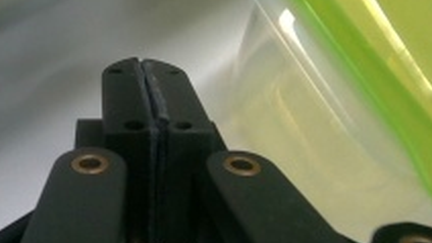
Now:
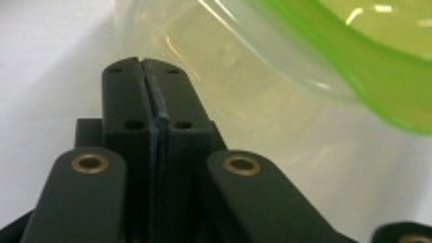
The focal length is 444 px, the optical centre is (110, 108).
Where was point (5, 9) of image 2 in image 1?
[237, 36]
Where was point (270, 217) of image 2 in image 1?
on the gripper
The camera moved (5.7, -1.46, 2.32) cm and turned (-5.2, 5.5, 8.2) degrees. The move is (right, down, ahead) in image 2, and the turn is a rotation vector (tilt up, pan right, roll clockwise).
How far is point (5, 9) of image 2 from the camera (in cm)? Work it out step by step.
Same point in image 1: (237, 36)
Lens distortion: small
Corrected for the turn = (237, 36) rotated by (5.2, -5.5, -8.2) degrees = (180, -18)
Disparity in x = 180 - 5 = 175 px
Pixels from centre = 180 - 110 = 70 px
Depth = (focal length * move right - pixels from centre * move ahead) / disparity = (444 * 5.7 - 70 * 2.32) / 175 = (2530.8 - 162.4) / 175 = 2368.4 / 175 = 13.5 cm
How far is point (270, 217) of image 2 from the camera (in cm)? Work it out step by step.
Same point in image 1: it moves with the camera, so can't triangulate
Estimated depth: about 6.5 cm
